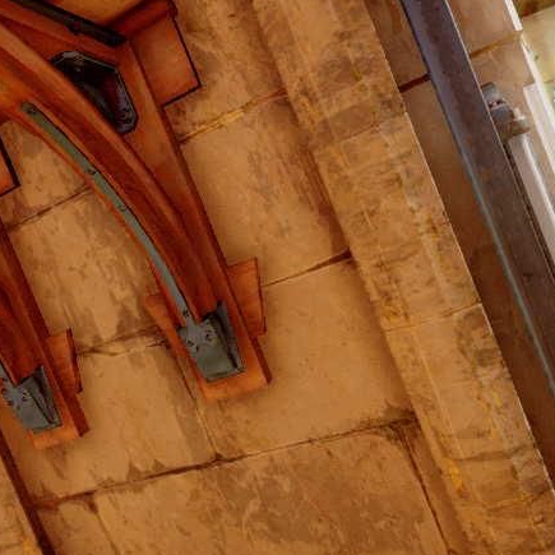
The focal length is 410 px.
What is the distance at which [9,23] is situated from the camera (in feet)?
3.74

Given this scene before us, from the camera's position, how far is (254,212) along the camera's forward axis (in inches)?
64.7

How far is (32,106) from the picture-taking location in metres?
1.22

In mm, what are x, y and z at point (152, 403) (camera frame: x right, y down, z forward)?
(-584, 580, 2015)

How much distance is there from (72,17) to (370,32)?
1.01m

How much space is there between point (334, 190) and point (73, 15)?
107 centimetres

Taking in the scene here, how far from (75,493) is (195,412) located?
90cm

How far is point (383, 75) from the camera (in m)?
1.31

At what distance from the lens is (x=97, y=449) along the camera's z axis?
2177 millimetres

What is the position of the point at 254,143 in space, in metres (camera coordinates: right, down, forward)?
(-0.09, -0.54, 1.57)

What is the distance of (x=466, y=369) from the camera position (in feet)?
4.76

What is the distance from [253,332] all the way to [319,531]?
0.94m

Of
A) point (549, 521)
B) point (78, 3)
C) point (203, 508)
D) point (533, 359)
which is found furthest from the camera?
point (203, 508)

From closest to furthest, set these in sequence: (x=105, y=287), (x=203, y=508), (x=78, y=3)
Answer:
(x=78, y=3) < (x=105, y=287) < (x=203, y=508)

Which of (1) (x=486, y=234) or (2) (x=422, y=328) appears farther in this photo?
(1) (x=486, y=234)

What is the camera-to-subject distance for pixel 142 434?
207 cm

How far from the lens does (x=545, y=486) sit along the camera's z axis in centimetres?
150

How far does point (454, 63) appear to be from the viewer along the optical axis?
50.4 inches

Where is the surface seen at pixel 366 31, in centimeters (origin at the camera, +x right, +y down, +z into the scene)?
(30, -83, 129)

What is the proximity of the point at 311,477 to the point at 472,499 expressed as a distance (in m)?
0.64

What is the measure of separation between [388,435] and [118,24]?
6.29 feet

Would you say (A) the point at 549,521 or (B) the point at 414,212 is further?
(A) the point at 549,521

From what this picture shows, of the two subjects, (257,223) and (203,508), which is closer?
(257,223)
